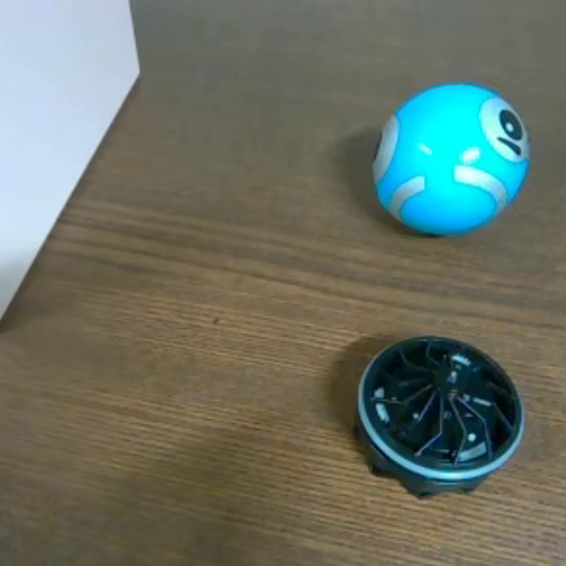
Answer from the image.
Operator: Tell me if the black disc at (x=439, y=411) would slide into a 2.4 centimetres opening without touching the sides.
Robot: no
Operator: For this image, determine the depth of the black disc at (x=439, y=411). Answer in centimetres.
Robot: 20 centimetres
